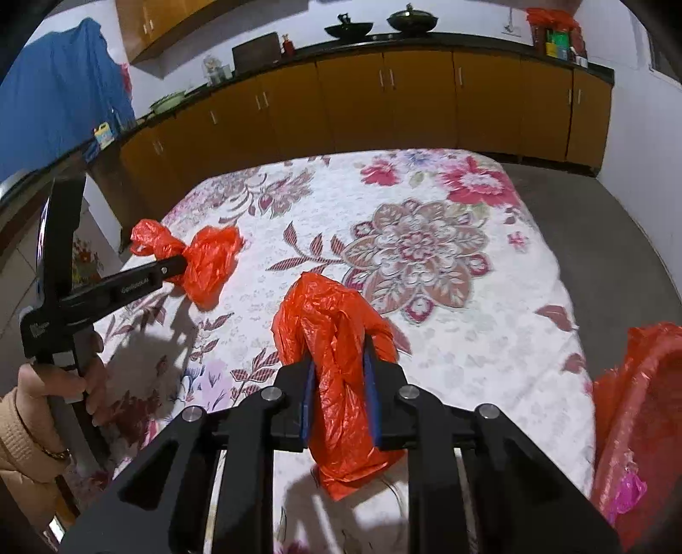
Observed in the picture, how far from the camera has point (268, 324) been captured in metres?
0.19

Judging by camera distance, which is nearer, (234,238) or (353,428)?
(353,428)

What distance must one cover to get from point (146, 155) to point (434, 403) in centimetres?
196.8

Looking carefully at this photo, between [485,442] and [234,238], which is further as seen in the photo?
[234,238]

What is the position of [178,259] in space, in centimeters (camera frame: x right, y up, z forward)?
(-15.4, 1.6, 21.6)

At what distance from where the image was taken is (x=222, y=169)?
1737mm

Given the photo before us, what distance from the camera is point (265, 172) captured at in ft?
1.31

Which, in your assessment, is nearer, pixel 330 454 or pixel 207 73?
pixel 330 454

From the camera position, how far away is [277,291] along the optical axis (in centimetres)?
21.2

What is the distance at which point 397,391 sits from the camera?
7.6 centimetres

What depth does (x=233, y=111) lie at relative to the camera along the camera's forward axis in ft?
4.51

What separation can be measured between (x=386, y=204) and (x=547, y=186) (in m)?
1.47

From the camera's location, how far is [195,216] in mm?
358

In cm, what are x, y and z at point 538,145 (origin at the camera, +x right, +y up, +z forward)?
(123.6, 82.1, 113.6)

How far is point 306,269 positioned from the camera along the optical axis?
0.732 ft

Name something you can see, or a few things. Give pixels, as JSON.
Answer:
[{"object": "large open orange bag", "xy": [640, 405]}]

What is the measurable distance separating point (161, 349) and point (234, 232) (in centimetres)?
14.0

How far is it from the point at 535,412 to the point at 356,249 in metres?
0.19
